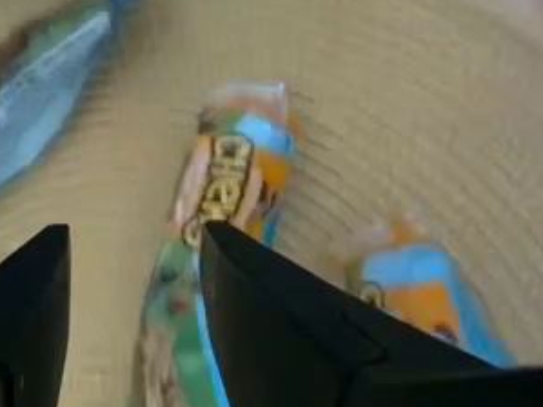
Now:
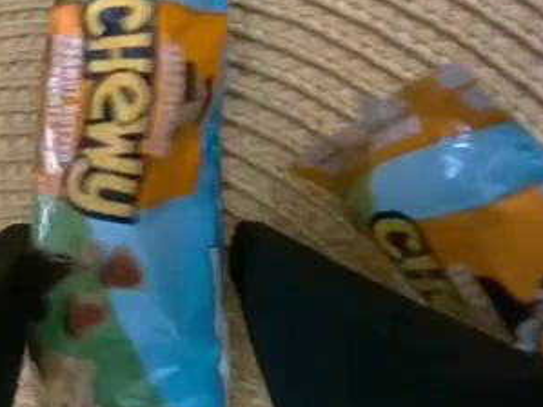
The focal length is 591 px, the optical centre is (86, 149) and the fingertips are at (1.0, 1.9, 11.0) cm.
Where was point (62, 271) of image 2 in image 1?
[172, 278]
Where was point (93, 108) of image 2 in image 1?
[208, 192]
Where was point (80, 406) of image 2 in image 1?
[163, 356]
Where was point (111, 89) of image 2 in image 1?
[220, 185]
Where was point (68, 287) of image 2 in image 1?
[172, 288]
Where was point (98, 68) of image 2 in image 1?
[216, 172]
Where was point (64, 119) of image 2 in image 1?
[191, 194]
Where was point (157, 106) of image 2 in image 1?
[243, 200]
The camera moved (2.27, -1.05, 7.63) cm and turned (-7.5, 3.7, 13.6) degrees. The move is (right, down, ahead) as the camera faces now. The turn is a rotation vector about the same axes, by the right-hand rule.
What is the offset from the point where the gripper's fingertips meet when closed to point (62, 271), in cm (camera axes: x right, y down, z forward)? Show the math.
Match in image 1: (172, 278)
Lens distortion: small
With the camera's turn undone = (172, 278) rotated by (7.5, -3.7, -13.6) degrees = (151, 180)
Shift in y = 180 - 271 = -91 px
Pixels from centre = 180 - 149 = 31 px
Depth = (focal length * move down - pixels from centre * move ahead) / shift = (591 * (-1.05) - 31 * 7.63) / (-91) = (-620.55 - 236.53) / (-91) = -857.08 / (-91) = 9.4 cm
Right of the camera = (x - centre x) * depth / focal length = (62 - 86) * 9.4 / 591 = -0.4 cm
Down from the camera = (y - centre y) * depth / focal length = (271 - 149) * 9.4 / 591 = 1.9 cm
Offset = (right, down, depth) - fingertips = (-0.4, 1.9, 9.4) - (1.0, 1.9, 11.0) = (-1.4, 0.0, -1.6) cm
Between the fingers? yes
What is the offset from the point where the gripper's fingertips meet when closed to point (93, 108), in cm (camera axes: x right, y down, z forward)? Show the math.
Match in image 1: (208, 192)
Lens distortion: small
With the camera's turn undone = (208, 192) rotated by (7.5, -3.7, -13.6) degrees = (167, 90)
Shift in x = 167 - 93 = 74 px
Pixels from centre = 167 - 86 = 81 px
Depth = (focal length * move right - pixels from centre * move ahead) / shift = (591 * 2.27 - 81 * 7.63) / 74 = (1341.57 - 618.03) / 74 = 723.54 / 74 = 9.8 cm
Right of the camera = (x - centre x) * depth / focal length = (93 - 86) * 9.8 / 591 = 0.1 cm
Down from the camera = (y - centre y) * depth / focal length = (108 - 149) * 9.8 / 591 = -0.7 cm
Offset = (right, down, depth) - fingertips = (0.1, -0.7, 9.8) - (1.0, 1.9, 11.0) = (-0.9, -2.6, -1.2) cm
Between the fingers? no
